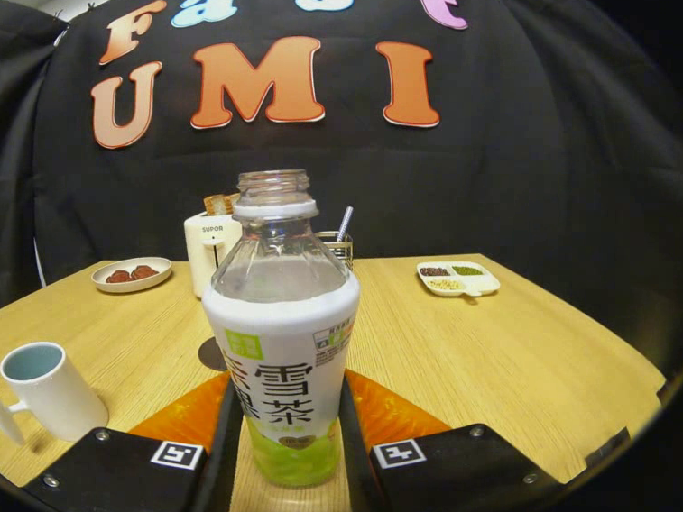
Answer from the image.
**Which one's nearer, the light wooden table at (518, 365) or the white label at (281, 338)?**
the white label

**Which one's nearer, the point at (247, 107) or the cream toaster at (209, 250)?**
the cream toaster at (209, 250)

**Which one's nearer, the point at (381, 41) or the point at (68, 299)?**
the point at (68, 299)

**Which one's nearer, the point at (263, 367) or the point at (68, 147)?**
the point at (263, 367)

